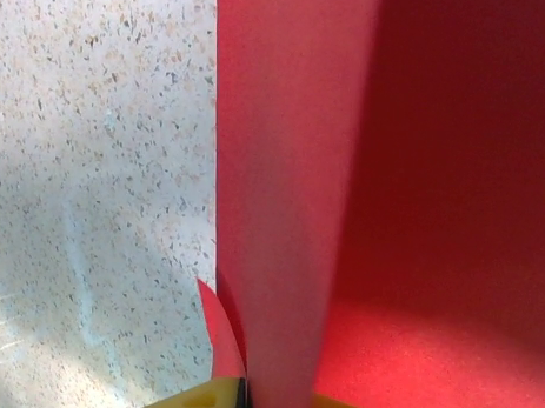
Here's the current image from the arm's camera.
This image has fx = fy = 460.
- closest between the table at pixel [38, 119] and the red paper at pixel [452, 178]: the red paper
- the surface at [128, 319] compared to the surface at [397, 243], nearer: the surface at [397, 243]
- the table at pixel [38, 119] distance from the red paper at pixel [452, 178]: 8 in
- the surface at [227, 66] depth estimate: 5 in
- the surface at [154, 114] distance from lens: 6 in
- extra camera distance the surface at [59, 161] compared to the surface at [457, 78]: 6 in
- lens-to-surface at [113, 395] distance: 9 in
